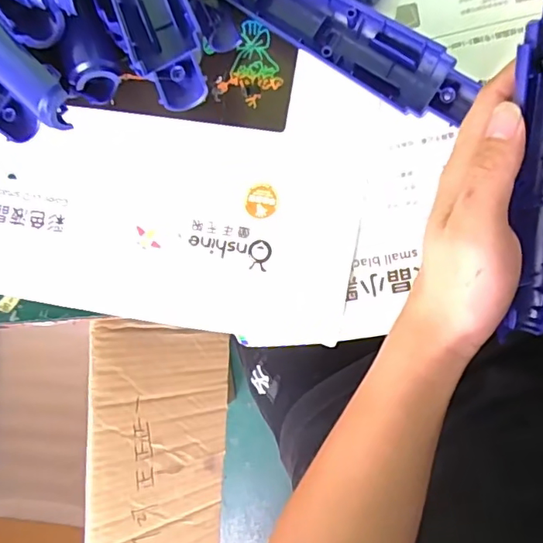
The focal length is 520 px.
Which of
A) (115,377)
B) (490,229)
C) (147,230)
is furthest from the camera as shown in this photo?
(115,377)

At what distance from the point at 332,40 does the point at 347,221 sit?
10.9 centimetres

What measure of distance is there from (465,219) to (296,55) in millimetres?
165

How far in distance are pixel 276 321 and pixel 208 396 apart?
0.973 ft

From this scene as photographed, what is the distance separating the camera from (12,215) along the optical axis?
1.164 feet

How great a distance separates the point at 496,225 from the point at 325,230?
0.374 ft

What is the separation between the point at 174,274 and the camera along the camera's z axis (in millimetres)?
326

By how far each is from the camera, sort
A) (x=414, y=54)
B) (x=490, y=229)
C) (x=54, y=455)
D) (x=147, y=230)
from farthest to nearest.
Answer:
1. (x=54, y=455)
2. (x=147, y=230)
3. (x=414, y=54)
4. (x=490, y=229)

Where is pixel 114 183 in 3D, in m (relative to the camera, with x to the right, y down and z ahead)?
(-0.101, -0.055, 0.343)

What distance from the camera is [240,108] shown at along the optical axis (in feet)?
1.084

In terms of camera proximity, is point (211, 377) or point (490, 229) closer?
point (490, 229)

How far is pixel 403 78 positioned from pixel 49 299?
25.9cm

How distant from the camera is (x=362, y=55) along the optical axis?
1.024 feet

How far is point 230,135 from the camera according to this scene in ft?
1.088

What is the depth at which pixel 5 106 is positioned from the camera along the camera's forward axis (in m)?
0.346

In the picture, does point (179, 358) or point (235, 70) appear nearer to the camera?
point (235, 70)

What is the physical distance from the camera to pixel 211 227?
0.325 m

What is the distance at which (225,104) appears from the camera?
0.331 m

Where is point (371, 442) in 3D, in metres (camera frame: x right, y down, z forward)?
(0.050, 0.086, 0.254)

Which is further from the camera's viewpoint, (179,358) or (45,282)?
(179,358)

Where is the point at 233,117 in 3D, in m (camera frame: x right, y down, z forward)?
(-0.023, -0.095, 0.331)

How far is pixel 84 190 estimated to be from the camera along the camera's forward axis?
346mm

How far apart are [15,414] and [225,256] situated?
70.9 centimetres
